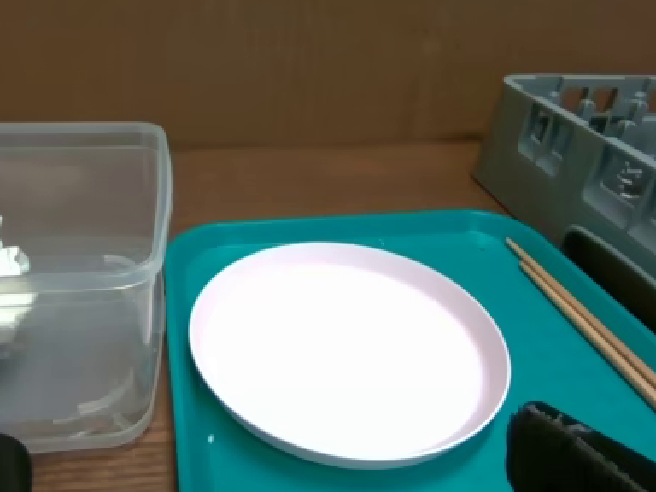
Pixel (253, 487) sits 266 millimetres from the camera.
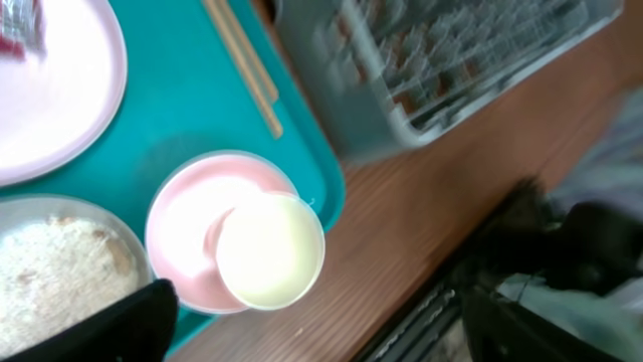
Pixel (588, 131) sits 632 millimetres from the camera.
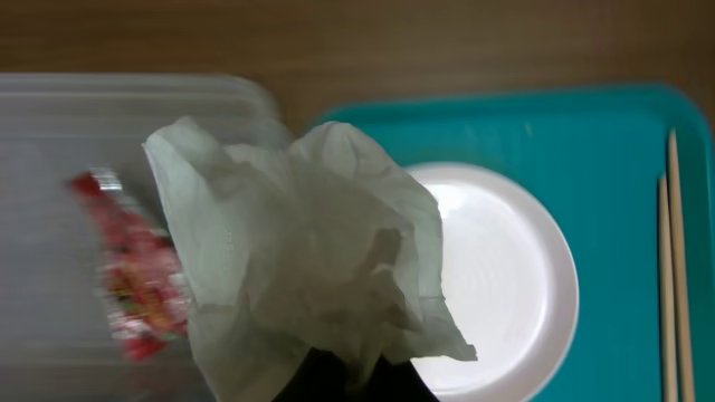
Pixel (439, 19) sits 289 millimetres from the camera.
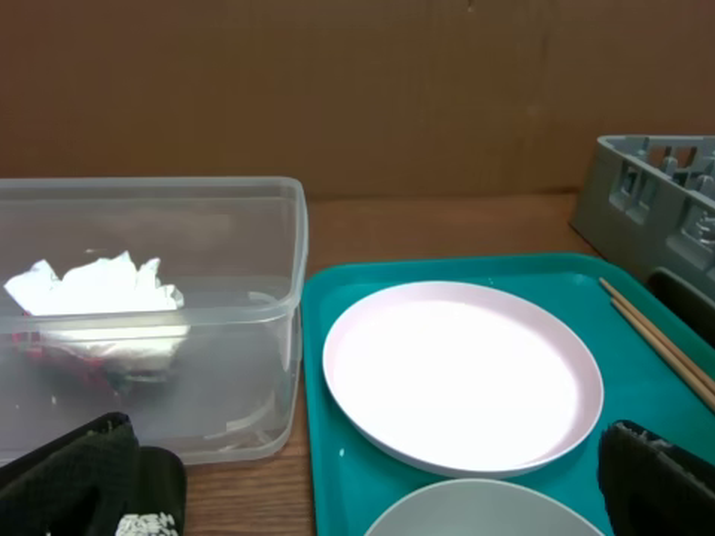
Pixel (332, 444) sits 290 millimetres from the camera.
